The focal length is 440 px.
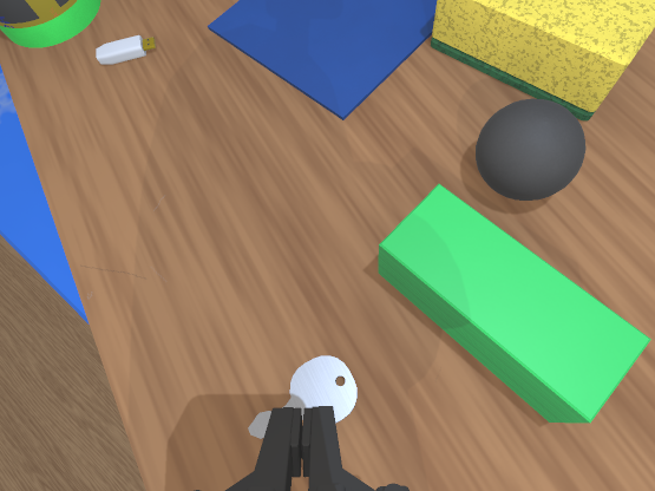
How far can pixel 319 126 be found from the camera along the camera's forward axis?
22.8 cm

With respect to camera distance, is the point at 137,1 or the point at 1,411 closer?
the point at 137,1

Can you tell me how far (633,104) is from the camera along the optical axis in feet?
0.70

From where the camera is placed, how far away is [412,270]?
15.8 cm

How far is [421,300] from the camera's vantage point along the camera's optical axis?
175 millimetres

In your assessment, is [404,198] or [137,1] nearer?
[404,198]

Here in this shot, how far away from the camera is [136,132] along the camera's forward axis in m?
0.24

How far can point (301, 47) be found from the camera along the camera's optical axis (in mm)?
246

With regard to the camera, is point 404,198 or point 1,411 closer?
point 404,198

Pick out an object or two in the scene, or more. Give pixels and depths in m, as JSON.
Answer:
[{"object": "plug", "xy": [124, 50], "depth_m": 0.251}, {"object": "tile", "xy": [333, 23], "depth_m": 0.250}, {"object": "sponge", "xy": [550, 18], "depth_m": 0.188}, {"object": "key", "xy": [316, 391], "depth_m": 0.177}, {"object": "ball", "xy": [530, 149], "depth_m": 0.167}, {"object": "block", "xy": [510, 308], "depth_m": 0.149}]

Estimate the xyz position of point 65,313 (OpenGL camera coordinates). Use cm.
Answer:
(-52.0, -13.4, -88.2)

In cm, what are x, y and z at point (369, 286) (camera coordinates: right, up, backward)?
(1.9, -1.8, -19.4)

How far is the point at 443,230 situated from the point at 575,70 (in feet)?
0.34

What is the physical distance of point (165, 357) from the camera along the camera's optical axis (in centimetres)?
19.1

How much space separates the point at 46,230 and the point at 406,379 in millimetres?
189

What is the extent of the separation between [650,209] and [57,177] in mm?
289

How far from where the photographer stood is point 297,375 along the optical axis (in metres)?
0.18

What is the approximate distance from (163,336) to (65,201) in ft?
0.31
